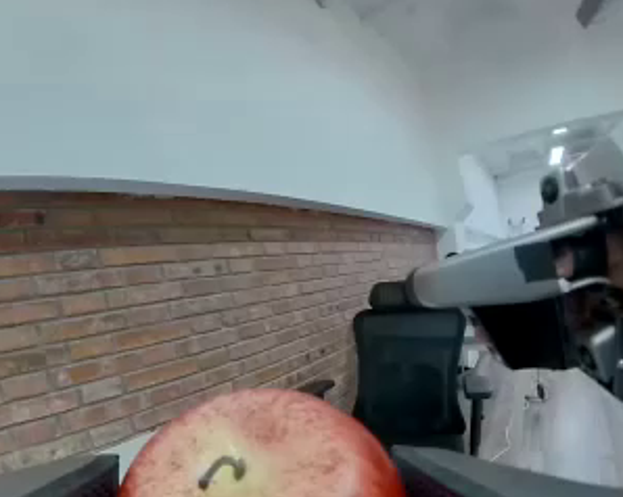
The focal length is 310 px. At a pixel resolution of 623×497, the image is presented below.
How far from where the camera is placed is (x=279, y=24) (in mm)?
1338

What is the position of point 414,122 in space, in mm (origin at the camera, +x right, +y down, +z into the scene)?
(871, -1069, 2640)

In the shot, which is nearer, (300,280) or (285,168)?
(285,168)

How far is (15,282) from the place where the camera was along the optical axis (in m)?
0.526

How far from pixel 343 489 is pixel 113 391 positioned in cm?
82.4

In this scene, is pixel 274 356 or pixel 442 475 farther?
pixel 274 356

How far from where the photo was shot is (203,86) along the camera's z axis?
922 millimetres

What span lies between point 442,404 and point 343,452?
4.347ft

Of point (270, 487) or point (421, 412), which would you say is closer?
point (270, 487)

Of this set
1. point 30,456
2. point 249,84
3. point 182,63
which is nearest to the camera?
point 30,456

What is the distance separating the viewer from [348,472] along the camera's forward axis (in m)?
0.067

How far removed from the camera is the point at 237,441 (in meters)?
0.068

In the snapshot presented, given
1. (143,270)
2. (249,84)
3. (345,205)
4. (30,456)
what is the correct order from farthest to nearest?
(345,205), (249,84), (143,270), (30,456)

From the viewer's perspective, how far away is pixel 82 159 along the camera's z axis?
596 millimetres

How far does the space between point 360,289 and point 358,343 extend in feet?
1.123

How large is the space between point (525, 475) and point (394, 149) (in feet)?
7.221

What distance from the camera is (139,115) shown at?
28.66 inches

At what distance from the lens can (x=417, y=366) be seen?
127.4 cm

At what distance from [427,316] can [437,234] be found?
174.4cm

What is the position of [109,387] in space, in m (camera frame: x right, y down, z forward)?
(-0.506, 0.338, 0.637)

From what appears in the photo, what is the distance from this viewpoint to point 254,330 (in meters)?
1.053

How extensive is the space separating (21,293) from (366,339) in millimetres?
1327

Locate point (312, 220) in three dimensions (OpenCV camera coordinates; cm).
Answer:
(0.5, -12.8, 144.6)
